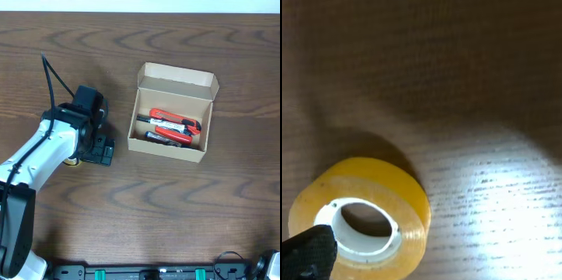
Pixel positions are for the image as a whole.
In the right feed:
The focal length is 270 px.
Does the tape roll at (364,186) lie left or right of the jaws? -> left
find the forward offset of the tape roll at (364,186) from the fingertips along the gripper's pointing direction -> 1.4 cm
